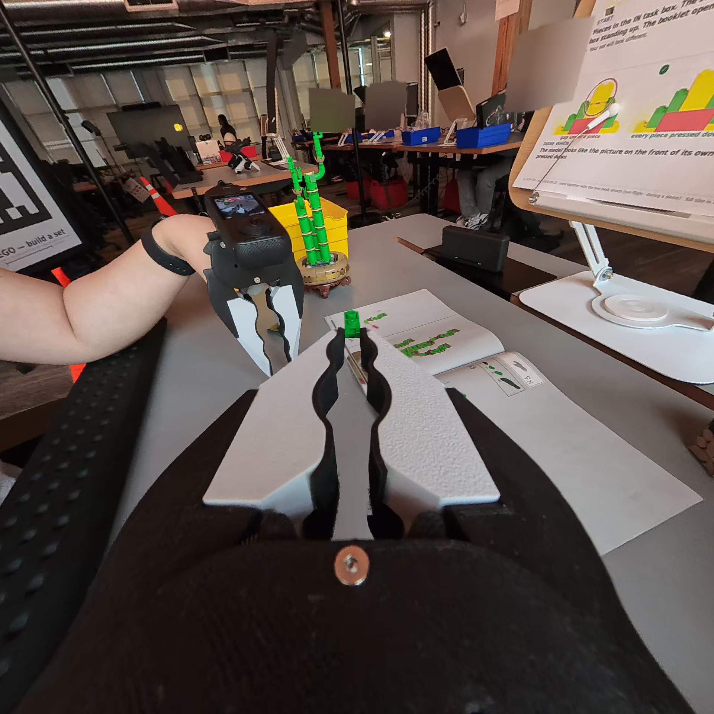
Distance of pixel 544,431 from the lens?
approximately 26.5 cm
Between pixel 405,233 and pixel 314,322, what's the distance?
approximately 43.1 cm
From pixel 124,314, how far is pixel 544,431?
approximately 48.4 cm
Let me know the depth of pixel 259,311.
approximately 52.3 cm
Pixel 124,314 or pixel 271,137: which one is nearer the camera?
pixel 124,314
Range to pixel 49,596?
approximately 19.2 cm
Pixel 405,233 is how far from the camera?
approximately 75.4 cm
